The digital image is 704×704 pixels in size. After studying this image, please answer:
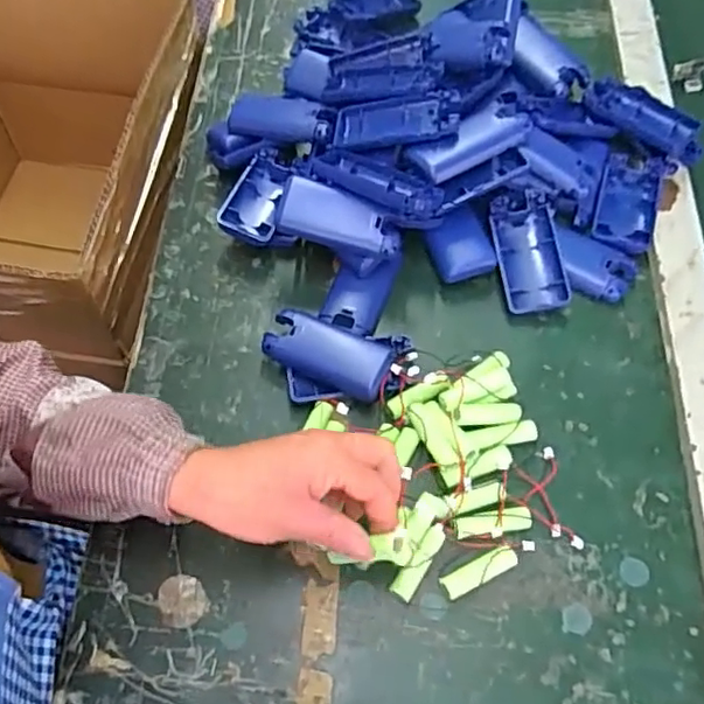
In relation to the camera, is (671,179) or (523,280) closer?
(523,280)

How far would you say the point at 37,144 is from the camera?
2.727ft

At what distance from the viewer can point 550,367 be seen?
50.6 centimetres

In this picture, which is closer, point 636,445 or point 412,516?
point 412,516

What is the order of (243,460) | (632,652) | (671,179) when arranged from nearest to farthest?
(243,460)
(632,652)
(671,179)

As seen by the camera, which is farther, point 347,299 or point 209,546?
point 347,299

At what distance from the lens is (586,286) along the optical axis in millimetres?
529

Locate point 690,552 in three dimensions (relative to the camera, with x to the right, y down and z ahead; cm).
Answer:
(21.4, 12.9, 44.2)

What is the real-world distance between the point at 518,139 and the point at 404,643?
374 millimetres

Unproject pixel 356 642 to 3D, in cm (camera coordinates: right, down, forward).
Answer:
(0.2, 18.1, 40.7)

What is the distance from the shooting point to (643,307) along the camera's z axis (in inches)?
20.90

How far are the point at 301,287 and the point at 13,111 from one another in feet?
1.639

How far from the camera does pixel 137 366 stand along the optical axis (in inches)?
19.48

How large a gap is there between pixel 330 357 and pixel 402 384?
0.054 meters

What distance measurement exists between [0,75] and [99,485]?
605 millimetres

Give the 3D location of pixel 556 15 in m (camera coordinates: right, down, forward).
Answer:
(0.197, -0.329, 0.696)

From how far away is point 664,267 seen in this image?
0.548m

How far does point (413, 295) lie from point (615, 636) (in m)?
0.276

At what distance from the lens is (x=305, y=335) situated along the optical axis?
1.587 ft

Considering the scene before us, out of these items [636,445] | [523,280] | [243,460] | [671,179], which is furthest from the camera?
[671,179]

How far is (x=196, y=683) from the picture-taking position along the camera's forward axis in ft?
1.273

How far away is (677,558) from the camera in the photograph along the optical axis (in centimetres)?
44.0

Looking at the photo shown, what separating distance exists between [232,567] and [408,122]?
1.190 ft
